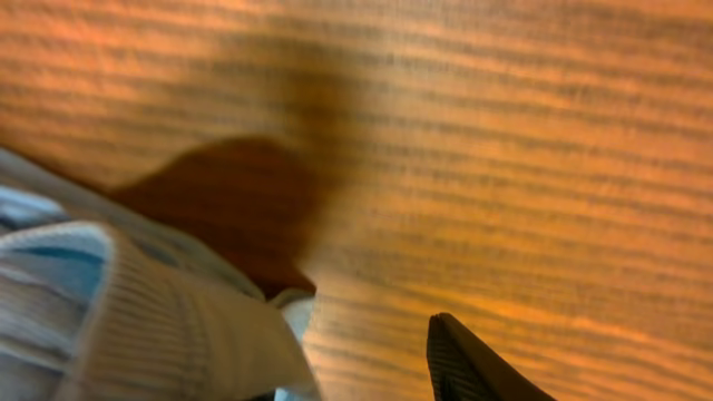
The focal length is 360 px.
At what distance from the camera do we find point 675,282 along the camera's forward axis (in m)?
0.149

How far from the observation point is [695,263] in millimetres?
147

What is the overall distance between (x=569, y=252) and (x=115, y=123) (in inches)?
6.72

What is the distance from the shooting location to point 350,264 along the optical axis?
0.445ft

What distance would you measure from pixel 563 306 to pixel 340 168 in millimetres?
109

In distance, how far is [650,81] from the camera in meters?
0.126

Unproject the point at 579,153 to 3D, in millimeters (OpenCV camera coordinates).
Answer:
(83, -17, 131)

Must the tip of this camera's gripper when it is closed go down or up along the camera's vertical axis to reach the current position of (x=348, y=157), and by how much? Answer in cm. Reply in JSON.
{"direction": "up", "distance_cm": 4.9}

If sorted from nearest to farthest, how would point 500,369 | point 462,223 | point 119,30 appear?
point 500,369
point 119,30
point 462,223

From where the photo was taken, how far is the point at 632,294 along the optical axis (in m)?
0.149

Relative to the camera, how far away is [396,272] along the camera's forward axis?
0.453 ft

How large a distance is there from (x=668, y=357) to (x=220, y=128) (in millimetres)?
211

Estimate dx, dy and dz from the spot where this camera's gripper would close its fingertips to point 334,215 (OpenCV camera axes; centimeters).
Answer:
(-0.6, -2.9, 3.5)

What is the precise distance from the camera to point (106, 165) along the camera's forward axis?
11.9 centimetres

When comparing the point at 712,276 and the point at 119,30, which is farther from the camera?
the point at 712,276

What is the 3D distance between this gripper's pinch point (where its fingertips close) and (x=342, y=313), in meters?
0.048

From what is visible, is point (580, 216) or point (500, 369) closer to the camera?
point (500, 369)

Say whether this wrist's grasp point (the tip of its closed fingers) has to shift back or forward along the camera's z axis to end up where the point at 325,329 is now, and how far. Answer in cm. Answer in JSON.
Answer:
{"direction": "forward", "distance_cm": 4.8}

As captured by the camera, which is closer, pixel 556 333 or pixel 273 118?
pixel 273 118

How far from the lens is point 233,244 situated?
0.130 m

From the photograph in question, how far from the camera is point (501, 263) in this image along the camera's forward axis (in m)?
0.141

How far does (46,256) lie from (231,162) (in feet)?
0.230

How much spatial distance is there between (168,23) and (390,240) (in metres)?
0.101

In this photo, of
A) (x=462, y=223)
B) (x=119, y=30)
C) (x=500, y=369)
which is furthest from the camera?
(x=462, y=223)

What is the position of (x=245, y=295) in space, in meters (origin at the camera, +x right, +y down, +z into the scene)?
(-0.037, 0.034, 0.125)

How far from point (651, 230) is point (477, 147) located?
8.2 centimetres

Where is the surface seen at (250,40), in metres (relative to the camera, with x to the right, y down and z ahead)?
(-0.032, -0.050, 0.113)
